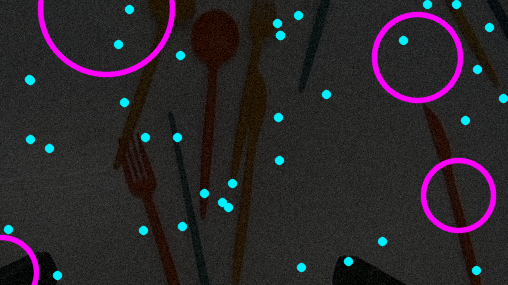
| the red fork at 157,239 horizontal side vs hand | left |
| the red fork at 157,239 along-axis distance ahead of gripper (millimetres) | 139 |
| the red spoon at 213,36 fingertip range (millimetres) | 298 |
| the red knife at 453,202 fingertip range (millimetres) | 345 |
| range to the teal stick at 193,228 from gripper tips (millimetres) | 234 |
